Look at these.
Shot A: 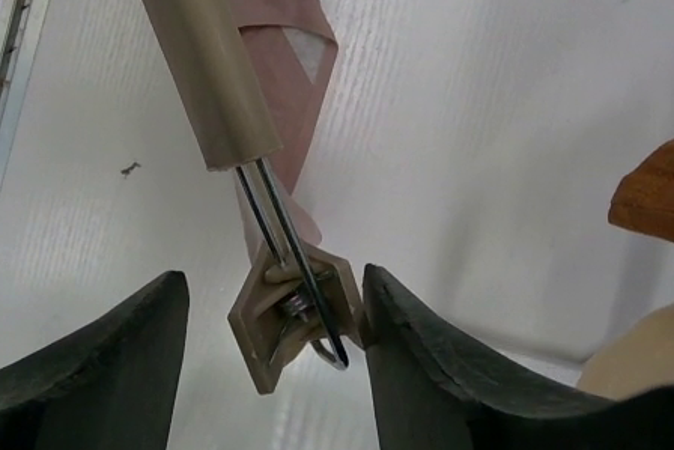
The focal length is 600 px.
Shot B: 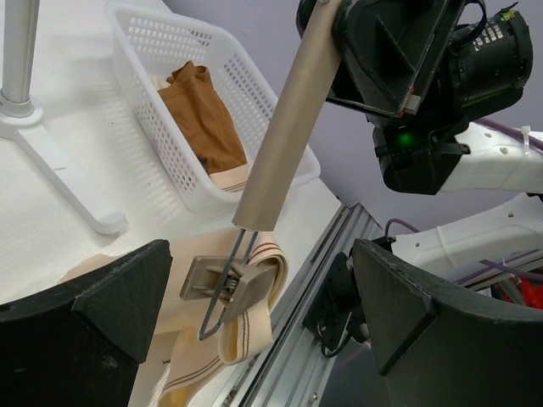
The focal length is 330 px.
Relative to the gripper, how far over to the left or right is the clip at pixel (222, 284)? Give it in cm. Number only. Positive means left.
1.8
